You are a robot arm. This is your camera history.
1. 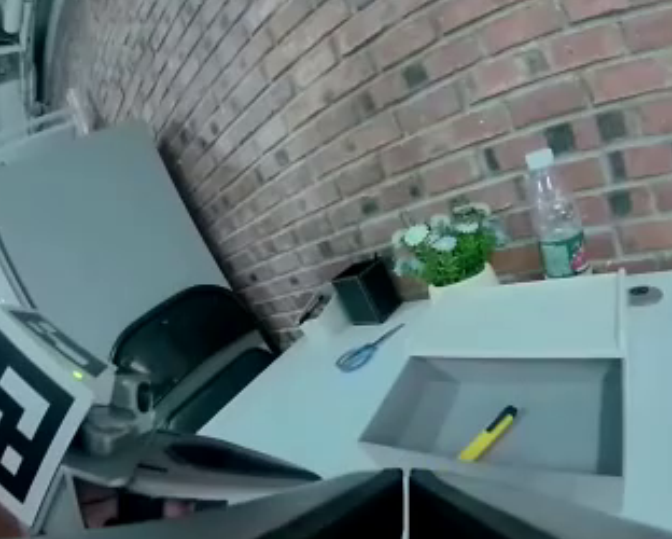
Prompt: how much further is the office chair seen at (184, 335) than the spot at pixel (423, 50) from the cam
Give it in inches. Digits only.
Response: 15.4

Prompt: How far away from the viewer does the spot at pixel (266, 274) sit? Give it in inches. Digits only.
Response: 40.7

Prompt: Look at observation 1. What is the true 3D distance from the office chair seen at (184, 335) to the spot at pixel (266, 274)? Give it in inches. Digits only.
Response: 11.9

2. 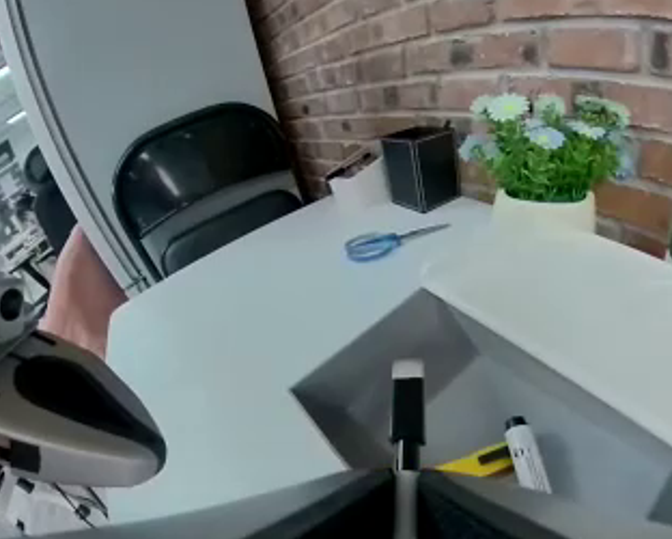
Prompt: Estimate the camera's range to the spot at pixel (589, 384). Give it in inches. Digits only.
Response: 5.1

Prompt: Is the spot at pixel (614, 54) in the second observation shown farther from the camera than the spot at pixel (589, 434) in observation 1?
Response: yep

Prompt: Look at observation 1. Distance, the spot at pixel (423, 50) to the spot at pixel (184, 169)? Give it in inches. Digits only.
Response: 33.9

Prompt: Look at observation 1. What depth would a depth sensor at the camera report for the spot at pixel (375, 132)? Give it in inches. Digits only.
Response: 23.3

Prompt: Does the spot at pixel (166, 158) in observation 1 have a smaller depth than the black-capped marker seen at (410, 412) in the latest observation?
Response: nope

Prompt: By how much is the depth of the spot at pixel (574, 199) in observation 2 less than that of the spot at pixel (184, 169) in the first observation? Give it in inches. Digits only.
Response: 30.5

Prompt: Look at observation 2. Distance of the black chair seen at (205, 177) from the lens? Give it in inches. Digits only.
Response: 30.7

